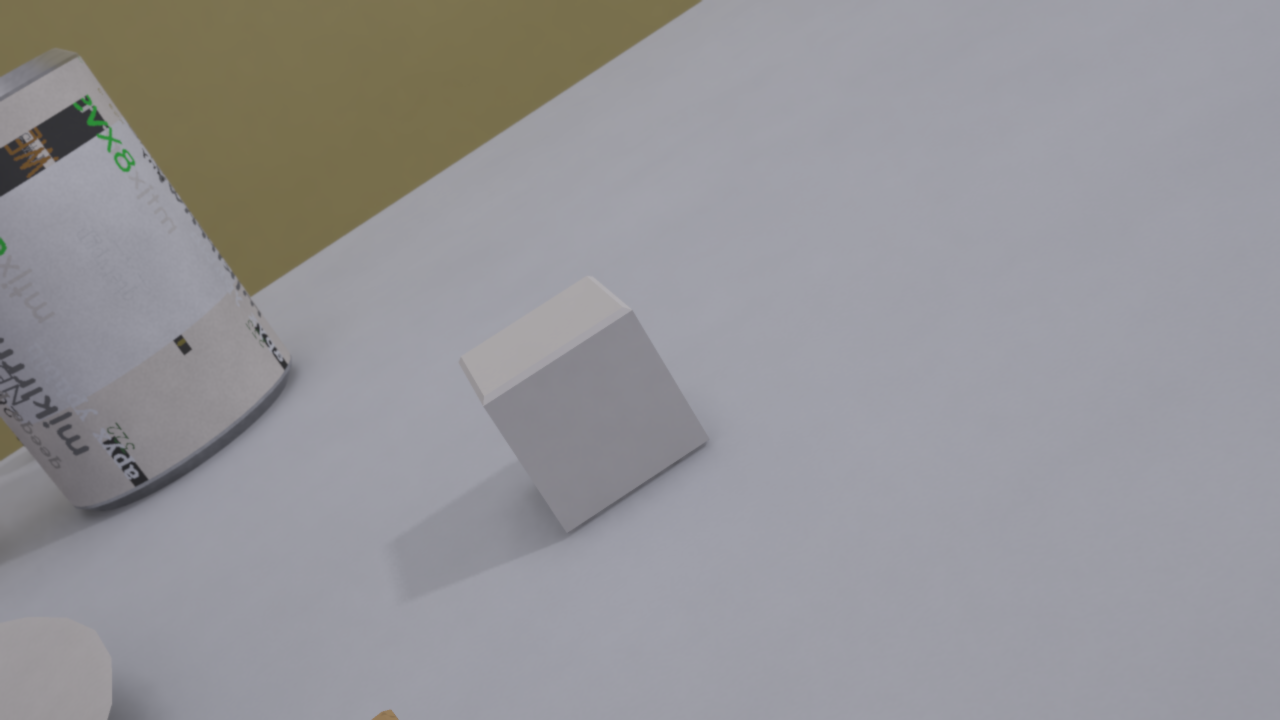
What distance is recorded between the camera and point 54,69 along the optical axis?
37.3cm

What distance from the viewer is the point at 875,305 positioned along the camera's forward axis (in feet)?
0.835

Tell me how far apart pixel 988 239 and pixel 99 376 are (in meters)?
0.237

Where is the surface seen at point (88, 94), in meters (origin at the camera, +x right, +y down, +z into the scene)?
(-0.145, -0.070, 0.382)

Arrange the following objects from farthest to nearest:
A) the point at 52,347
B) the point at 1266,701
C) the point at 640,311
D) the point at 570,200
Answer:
the point at 570,200, the point at 52,347, the point at 640,311, the point at 1266,701

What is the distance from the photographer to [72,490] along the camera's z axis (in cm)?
39.6

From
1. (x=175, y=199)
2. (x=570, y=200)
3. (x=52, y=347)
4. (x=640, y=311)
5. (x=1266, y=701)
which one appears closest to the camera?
(x=1266, y=701)

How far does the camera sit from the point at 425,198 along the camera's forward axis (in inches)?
21.68

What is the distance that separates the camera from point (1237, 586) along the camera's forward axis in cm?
14.9

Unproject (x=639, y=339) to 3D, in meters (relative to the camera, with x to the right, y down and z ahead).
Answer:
(0.000, -0.003, 0.233)

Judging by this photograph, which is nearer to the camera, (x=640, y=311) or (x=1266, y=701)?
(x=1266, y=701)

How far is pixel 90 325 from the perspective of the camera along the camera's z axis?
1.224 feet

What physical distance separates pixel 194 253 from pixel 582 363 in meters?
0.201

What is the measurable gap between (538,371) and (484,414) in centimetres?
8.3

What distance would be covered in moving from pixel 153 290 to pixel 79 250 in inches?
0.83

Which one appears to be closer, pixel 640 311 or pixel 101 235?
pixel 640 311

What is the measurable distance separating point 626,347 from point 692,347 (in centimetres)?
5.1

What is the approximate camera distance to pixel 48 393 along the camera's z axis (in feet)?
1.239

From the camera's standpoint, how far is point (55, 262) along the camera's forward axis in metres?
0.367

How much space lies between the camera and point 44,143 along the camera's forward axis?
0.365 m

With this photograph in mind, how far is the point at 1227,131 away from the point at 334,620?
175 millimetres

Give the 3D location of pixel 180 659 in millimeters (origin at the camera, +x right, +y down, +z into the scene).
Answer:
(-89, 58, 281)

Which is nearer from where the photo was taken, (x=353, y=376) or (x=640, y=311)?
(x=640, y=311)
